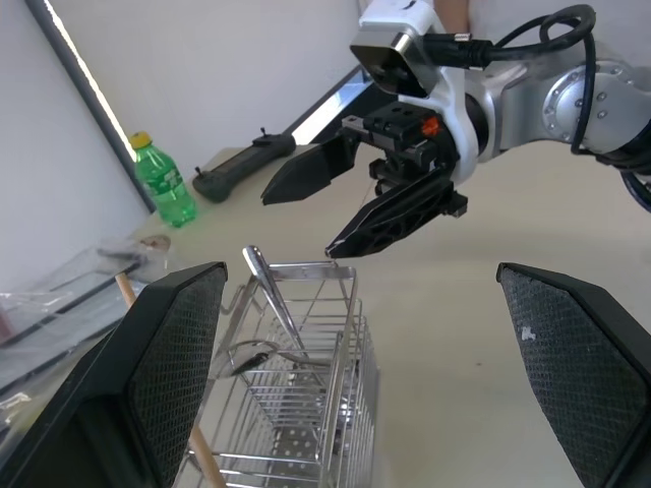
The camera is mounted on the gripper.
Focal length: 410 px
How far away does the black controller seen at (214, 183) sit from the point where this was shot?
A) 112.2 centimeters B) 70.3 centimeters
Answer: B) 70.3 centimeters
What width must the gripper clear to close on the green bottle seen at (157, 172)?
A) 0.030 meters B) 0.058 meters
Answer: B) 0.058 meters
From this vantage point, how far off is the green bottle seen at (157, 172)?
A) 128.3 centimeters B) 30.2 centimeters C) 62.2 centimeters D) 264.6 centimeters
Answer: C) 62.2 centimeters
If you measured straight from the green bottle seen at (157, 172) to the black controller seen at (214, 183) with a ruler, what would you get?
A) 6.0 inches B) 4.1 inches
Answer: B) 4.1 inches
